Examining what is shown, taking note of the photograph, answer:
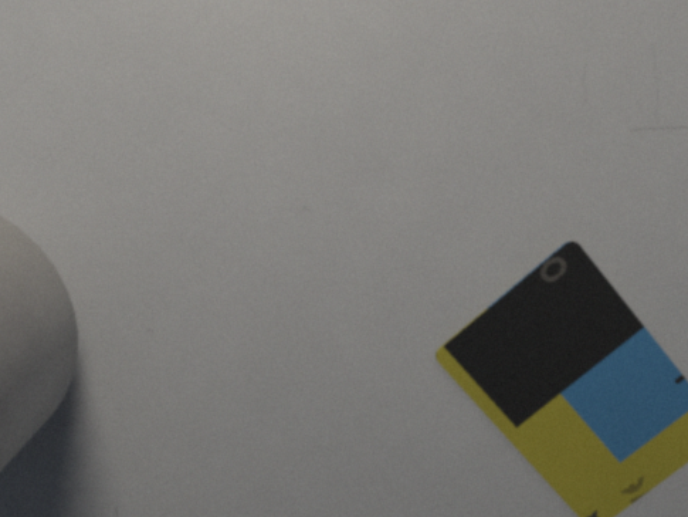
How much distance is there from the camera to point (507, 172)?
0.171m

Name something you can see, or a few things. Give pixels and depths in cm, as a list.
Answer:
- card (580, 387): 18.4 cm

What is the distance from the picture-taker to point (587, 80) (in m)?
0.168

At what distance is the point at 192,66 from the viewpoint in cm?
15.8

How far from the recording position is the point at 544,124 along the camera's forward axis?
0.555 feet

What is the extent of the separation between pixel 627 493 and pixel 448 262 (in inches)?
3.96

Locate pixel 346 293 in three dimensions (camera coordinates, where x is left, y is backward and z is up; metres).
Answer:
(-0.001, -0.173, -0.011)

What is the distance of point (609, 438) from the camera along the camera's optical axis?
188 millimetres

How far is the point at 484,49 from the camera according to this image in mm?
164

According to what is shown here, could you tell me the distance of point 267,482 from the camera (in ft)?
0.597

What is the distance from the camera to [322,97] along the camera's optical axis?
16.2 centimetres

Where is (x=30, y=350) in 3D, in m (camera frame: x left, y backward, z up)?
(0.077, -0.137, -0.023)
